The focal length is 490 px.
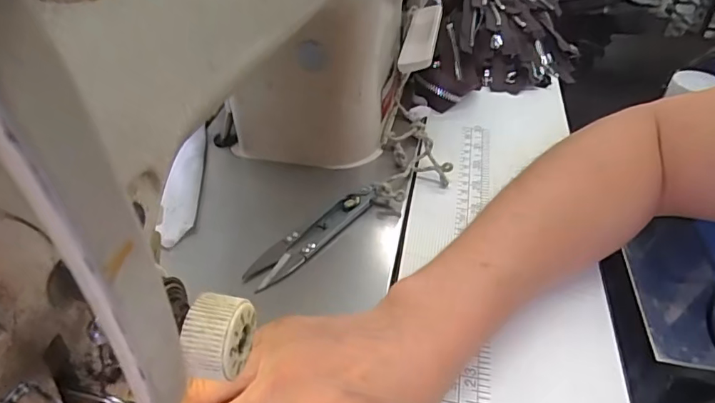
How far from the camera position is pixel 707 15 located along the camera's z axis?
2215mm

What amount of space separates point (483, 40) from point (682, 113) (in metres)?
0.231

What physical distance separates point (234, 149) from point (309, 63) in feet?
0.370

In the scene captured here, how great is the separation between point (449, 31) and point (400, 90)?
0.132 meters

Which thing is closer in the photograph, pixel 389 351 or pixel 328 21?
pixel 389 351

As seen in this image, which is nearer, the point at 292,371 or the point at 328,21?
the point at 292,371

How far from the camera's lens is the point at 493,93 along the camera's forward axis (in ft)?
1.489

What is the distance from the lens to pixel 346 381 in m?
0.183

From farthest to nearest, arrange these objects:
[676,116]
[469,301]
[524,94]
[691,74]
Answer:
1. [691,74]
2. [524,94]
3. [676,116]
4. [469,301]

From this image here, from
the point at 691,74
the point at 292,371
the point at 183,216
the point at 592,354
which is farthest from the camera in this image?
the point at 691,74

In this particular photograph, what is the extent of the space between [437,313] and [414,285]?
20 mm

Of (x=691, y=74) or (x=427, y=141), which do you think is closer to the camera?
(x=427, y=141)

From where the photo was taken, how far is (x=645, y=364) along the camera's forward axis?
1.747 feet

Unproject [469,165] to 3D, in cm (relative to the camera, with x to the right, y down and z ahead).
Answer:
(8.5, -2.7, 37.2)

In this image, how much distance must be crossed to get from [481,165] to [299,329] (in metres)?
0.220

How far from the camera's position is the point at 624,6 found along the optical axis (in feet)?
7.573

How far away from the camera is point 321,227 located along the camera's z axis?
0.320 m

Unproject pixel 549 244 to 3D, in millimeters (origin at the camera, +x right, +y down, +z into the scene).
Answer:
(101, 22, 257)

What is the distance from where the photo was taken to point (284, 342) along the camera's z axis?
0.646 feet

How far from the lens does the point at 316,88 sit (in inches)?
12.78

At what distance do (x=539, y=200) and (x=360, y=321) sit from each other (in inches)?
4.71

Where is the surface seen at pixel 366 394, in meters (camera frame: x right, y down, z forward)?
(0.003, 0.072, 0.183)

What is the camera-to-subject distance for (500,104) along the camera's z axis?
0.443 meters
